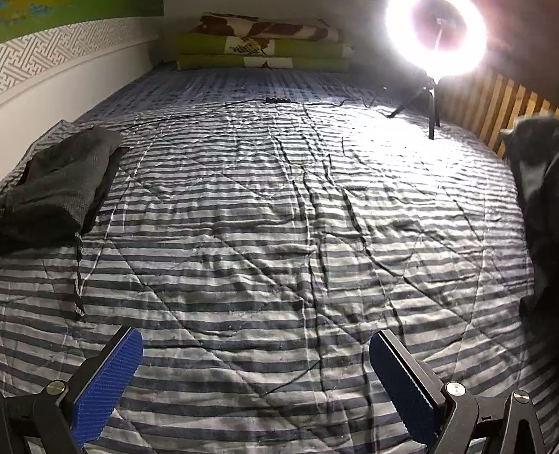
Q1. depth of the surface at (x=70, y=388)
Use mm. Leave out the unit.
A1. 54

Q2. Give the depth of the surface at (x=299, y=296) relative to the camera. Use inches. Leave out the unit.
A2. 10.4

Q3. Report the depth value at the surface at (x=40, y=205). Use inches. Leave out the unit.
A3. 10.0

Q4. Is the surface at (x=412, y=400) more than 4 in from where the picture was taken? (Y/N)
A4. N

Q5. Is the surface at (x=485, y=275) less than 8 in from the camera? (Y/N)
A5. N

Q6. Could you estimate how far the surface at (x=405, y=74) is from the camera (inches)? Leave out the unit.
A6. 43.7

